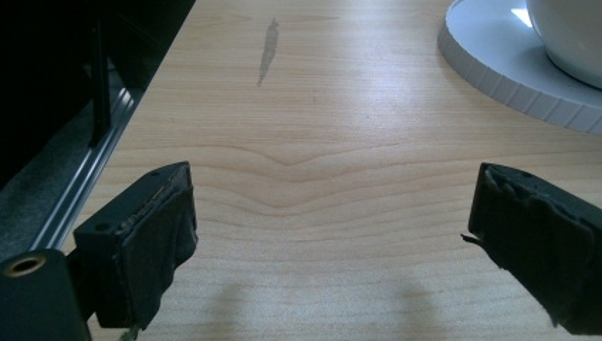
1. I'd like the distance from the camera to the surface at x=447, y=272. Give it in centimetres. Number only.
11.6
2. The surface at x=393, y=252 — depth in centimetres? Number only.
12.1
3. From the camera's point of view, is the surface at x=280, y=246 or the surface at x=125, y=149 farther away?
surface at x=125, y=149
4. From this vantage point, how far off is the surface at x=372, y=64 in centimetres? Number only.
20.9
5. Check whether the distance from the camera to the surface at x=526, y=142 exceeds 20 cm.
nope
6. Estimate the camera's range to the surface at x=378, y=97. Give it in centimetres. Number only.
18.6
